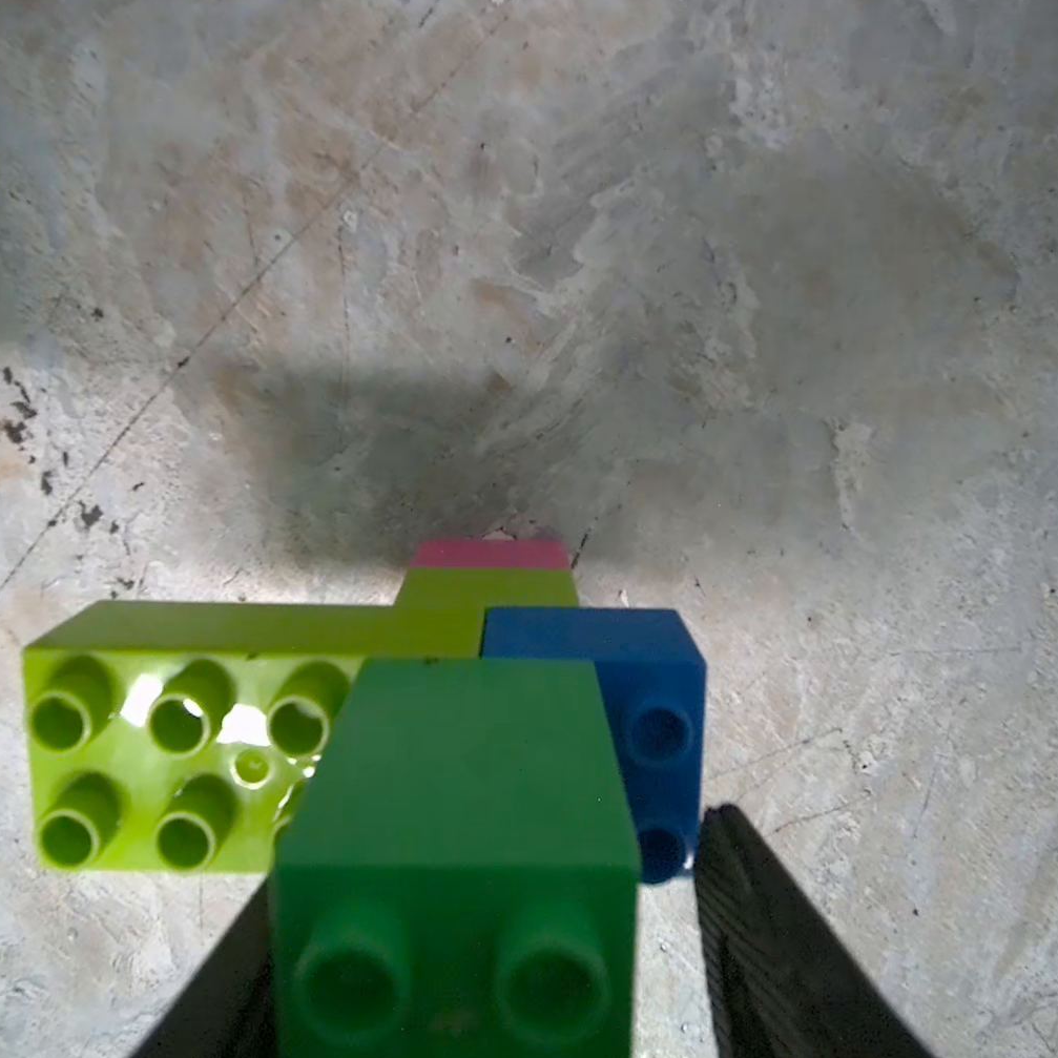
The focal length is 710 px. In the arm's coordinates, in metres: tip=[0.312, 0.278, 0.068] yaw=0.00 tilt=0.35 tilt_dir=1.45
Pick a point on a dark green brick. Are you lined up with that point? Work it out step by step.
Dark green brick: at (456, 855)
Spot straight below the gripper: (503, 651)
Gap right in the picture ~ -0.007 m
Gap up in the picture ~ 0.023 m (measured in the arm's xy plane; from this camera angle, the point appears below the landing spot)
Picture right, in the arm's axes = (cos(yaw), sin(yaw)) = (cos(0.00), sin(0.00)) = (1.000, 0.000)
Picture up, in the arm's axes = (-sin(yaw), cos(yaw)) = (0.000, 1.000)
Move = gap right * picture right + gap up * picture up = -0.007 * (1.000, 0.000) + 0.023 * (0.000, 1.000) = (-0.007, 0.023) m
New position = tip + move = (0.312, 0.278) + (-0.007, 0.023) = (0.305, 0.301) m
Length of the move = sqrt((-0.007)**2 + 0.023**2) = 0.024 m
Lined up (within 0.02 m)? 0.024 >= 0.02, so no
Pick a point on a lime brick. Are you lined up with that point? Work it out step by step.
Lime brick: at (186, 746)
Spot straight below the gripper: (503, 651)
Gap right in the picture ~ -0.047 m
Gap up in the picture ~ 0.010 m (measured in the arm's xy plane; from this camera angle, the point appears below the landing spot)
Picture right, in the arm's axes = (cos(yaw), sin(yaw)) = (cos(0.00), sin(0.00)) = (1.000, 0.000)
Picture up, in the arm's axes = (-sin(yaw), cos(yaw)) = (0.000, 1.000)
Move = gap right * picture right + gap up * picture up = -0.047 * (1.000, 0.000) + 0.010 * (0.000, 1.000) = (-0.047, 0.010) m
New position = tip + move = (0.312, 0.278) + (-0.047, 0.010) = (0.265, 0.288) m
Length of the move = sqrt((-0.047)**2 + 0.010**2) = 0.048 m
Lined up (within 0.02 m)? 0.048 >= 0.02, so no
